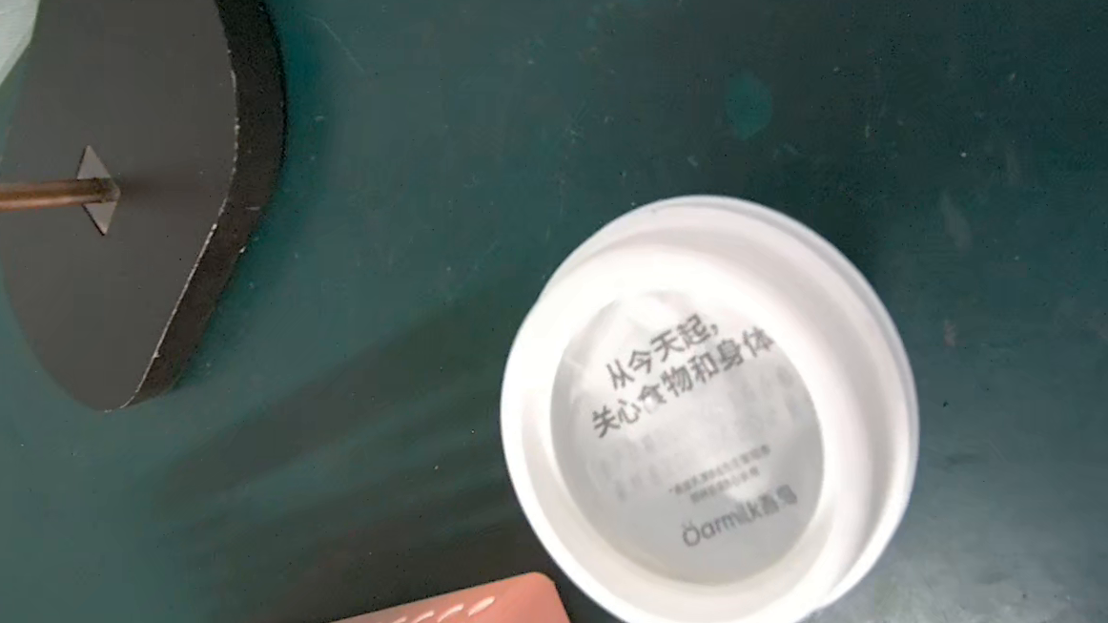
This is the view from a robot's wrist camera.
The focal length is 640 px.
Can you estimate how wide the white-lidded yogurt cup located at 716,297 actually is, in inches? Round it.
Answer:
3 inches
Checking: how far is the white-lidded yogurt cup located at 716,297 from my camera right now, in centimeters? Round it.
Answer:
9 centimeters
